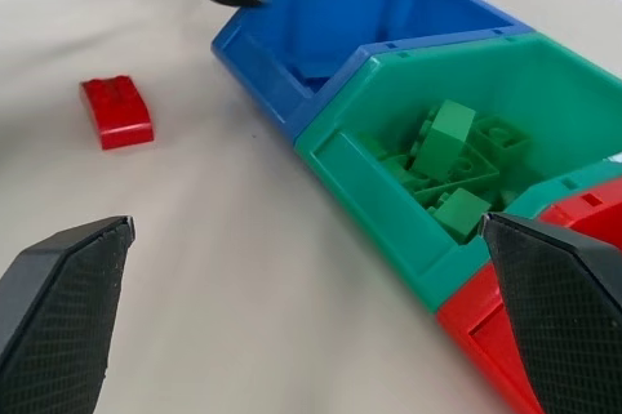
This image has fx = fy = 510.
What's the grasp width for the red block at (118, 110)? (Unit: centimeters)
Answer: 3.2
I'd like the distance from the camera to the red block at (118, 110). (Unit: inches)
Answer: 12.2
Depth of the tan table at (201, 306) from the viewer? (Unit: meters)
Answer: 0.231
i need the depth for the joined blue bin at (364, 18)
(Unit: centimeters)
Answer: 39.1
